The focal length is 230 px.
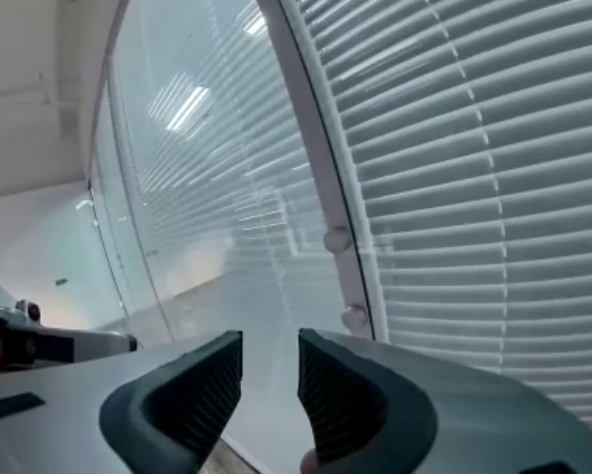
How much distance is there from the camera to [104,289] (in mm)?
3094

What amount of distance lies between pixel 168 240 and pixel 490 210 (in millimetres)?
847

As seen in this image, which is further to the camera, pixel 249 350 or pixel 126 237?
pixel 126 237

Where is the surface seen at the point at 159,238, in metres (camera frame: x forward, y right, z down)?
(0.820, -0.529, 0.013)

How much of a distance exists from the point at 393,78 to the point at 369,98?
37 mm

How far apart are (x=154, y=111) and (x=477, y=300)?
882 millimetres

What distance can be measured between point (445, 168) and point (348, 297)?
7.64 inches

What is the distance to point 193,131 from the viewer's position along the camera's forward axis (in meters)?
0.486

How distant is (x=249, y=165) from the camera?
0.400m

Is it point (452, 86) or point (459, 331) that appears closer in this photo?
point (452, 86)

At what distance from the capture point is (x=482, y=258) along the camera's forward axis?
22.0cm

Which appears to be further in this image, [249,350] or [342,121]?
[249,350]

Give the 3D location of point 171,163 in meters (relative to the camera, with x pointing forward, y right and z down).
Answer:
(0.600, -0.359, -0.209)

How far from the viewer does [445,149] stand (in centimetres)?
21.4

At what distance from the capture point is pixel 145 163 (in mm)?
745

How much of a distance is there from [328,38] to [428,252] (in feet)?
0.961

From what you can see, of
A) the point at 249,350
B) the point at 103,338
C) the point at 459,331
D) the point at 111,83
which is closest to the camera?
the point at 103,338

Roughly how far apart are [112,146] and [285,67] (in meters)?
1.340

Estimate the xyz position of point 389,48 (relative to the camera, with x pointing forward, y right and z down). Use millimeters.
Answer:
(208, 110, -206)

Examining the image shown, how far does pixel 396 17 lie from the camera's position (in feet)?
0.616

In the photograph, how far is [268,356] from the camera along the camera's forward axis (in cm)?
53.9

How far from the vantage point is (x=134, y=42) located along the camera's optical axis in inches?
24.19

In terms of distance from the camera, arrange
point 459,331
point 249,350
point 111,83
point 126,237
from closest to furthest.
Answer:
point 459,331
point 249,350
point 111,83
point 126,237
